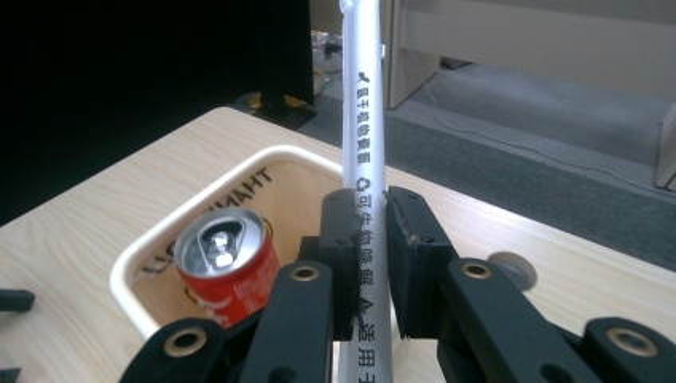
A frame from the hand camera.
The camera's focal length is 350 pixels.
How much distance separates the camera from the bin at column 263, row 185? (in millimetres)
281 millimetres.
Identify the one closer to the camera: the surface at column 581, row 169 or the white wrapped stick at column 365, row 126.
The white wrapped stick at column 365, row 126.
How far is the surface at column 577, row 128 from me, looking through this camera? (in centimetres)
153.9 centimetres.
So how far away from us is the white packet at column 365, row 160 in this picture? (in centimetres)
10.8 centimetres.
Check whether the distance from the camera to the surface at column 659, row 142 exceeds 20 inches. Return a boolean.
True
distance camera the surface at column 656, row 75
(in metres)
1.091 metres.
